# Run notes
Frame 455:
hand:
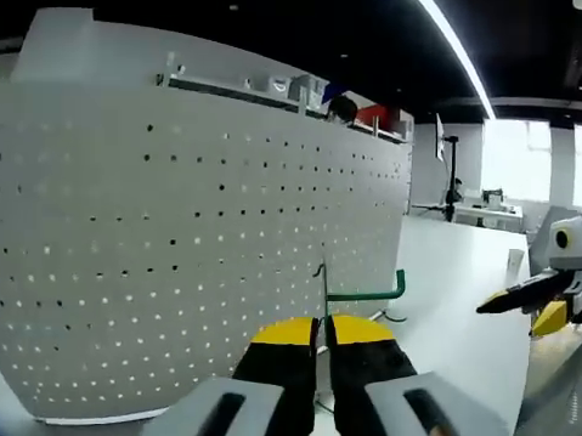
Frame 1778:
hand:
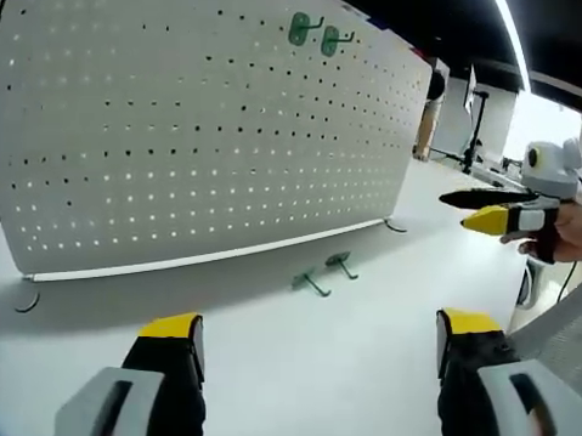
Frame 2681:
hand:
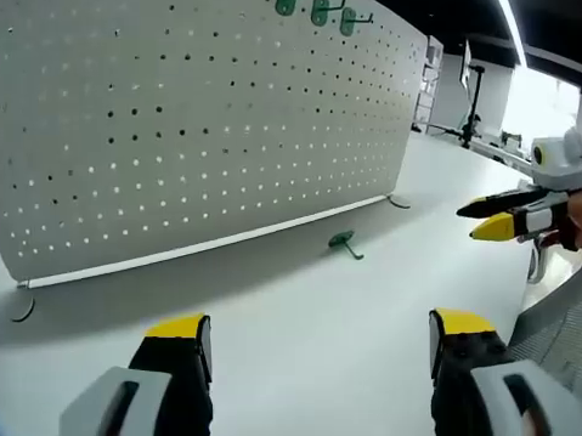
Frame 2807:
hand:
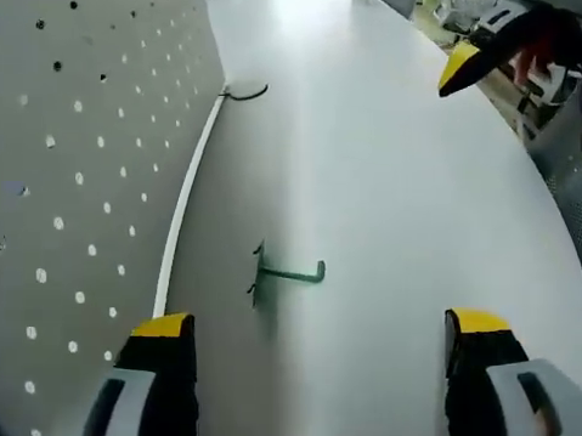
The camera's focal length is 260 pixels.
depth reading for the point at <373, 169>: 0.20 metres
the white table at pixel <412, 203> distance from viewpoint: 0.18 metres
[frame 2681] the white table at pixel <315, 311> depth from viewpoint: 0.26 metres
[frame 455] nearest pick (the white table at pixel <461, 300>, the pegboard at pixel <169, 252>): the pegboard
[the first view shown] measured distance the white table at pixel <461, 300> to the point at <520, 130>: 5.40 metres
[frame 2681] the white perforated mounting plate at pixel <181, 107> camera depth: 0.23 metres
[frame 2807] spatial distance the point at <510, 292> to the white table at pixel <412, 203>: 0.11 metres
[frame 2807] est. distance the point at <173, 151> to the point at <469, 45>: 0.25 metres
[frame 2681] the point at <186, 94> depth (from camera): 0.22 metres
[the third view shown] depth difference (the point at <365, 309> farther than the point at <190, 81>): 0.05 metres
